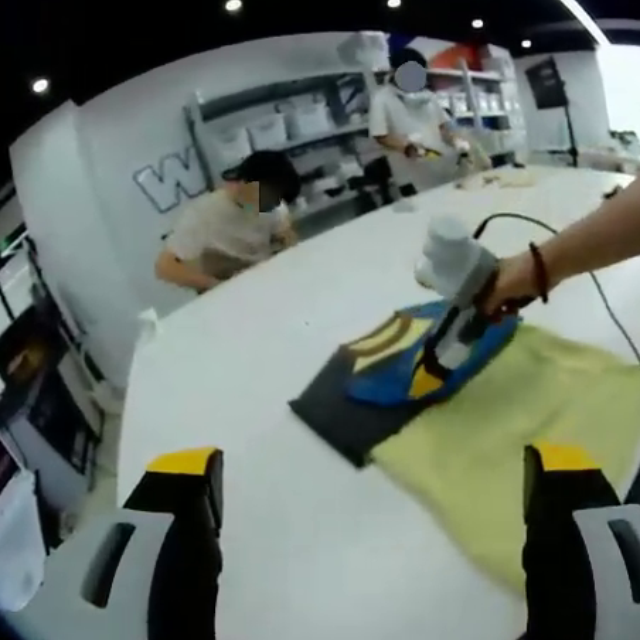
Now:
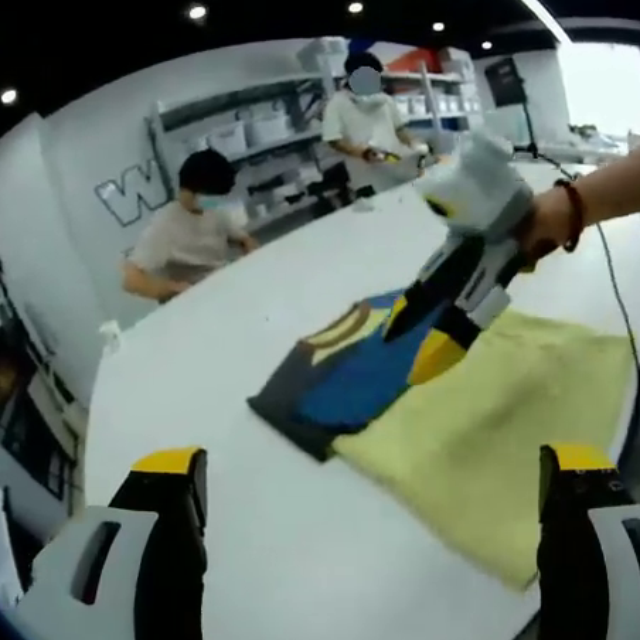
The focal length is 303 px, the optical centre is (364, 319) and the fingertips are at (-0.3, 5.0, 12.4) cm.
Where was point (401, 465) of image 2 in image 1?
[430, 475]
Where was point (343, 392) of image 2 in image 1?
[381, 401]
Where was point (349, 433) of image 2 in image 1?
[385, 442]
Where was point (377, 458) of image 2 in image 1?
[409, 467]
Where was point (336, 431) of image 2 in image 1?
[373, 438]
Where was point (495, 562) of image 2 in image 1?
[504, 570]
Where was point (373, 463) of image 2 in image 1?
[404, 472]
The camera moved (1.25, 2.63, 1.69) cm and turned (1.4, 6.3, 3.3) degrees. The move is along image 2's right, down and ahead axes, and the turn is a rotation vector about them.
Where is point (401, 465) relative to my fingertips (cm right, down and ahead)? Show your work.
Match in image 1: (430, 475)
Lens distortion: too large to triangulate
Depth ≈ 25.8 cm
Right of the camera ≈ 3.5 cm
Down from the camera ≈ 13.6 cm
Offset = (right, down, depth) - fingertips = (3.5, 13.6, 25.8) - (-0.3, 5.0, 12.4) = (3.8, 8.6, 13.4) cm
Is that point where the fingertips would close? no
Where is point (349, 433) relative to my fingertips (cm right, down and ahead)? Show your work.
Match in image 1: (385, 442)
Lens distortion: too large to triangulate
Depth ≈ 30.1 cm
Right of the camera ≈ -1.6 cm
Down from the camera ≈ 12.0 cm
Offset = (right, down, depth) - fingertips = (-1.6, 12.0, 30.1) - (-0.3, 5.0, 12.4) = (-1.3, 7.0, 17.7) cm
Is that point where the fingertips would close? no
